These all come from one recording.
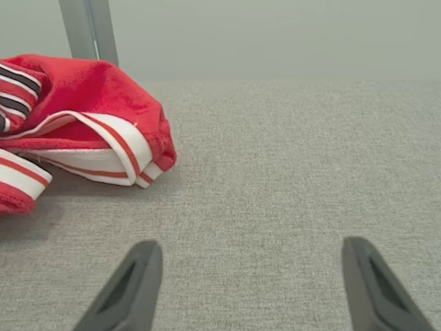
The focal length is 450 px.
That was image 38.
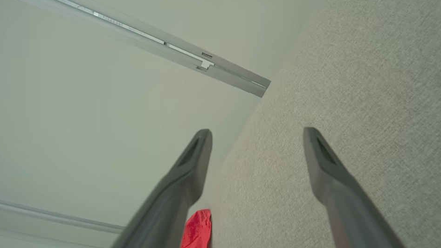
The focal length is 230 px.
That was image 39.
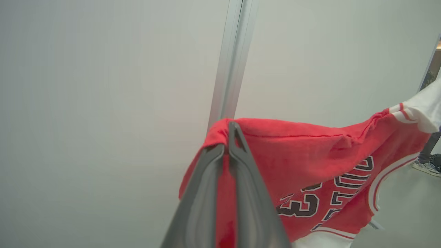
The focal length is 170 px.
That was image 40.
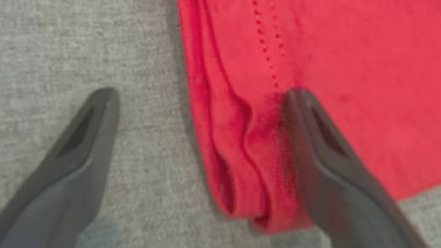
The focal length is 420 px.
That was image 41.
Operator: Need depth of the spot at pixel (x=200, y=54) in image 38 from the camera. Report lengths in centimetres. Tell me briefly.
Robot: Somewhere near 77.2 cm.
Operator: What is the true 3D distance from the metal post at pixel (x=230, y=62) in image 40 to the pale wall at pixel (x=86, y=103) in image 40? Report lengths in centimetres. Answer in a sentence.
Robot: The distance is about 30.9 cm.
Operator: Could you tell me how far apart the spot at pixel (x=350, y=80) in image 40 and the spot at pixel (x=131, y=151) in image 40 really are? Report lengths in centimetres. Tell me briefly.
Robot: Around 64.9 cm, point to point.
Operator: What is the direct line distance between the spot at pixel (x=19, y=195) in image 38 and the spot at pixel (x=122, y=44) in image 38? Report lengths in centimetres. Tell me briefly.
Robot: Around 57.8 cm.
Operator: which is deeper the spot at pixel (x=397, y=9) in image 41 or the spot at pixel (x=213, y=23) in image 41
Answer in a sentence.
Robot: I'd go with the spot at pixel (x=397, y=9) in image 41.
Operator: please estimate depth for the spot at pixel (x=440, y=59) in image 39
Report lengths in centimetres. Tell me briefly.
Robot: Around 14.5 cm.
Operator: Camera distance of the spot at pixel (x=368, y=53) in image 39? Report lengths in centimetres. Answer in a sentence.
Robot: The camera is 21.4 cm from the spot at pixel (x=368, y=53) in image 39.
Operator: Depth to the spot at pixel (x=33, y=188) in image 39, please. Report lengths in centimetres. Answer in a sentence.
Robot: The depth is 105.6 cm.
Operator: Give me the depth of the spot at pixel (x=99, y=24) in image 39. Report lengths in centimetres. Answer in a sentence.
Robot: The spot at pixel (x=99, y=24) in image 39 sits about 70.7 cm away.
